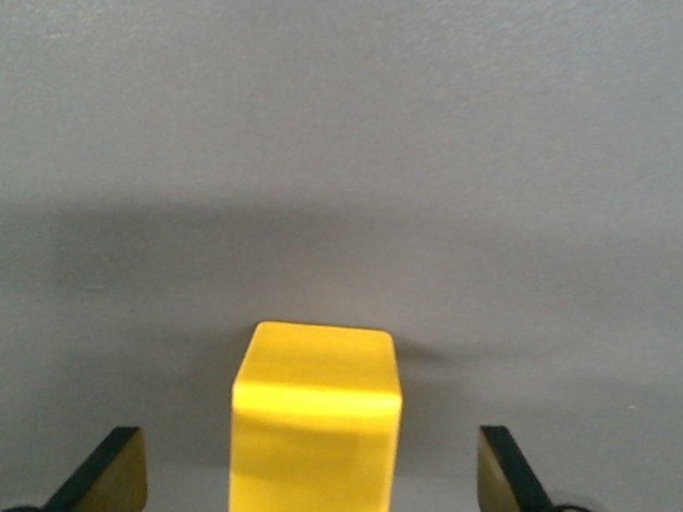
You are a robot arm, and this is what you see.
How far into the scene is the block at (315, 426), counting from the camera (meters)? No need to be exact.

About 0.16 m

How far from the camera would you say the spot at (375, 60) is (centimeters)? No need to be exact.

About 19 cm

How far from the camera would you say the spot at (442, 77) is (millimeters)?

About 189 mm

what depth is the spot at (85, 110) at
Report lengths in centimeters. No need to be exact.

About 19 cm

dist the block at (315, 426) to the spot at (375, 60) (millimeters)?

About 117 mm

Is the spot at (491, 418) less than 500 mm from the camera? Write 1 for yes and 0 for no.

1

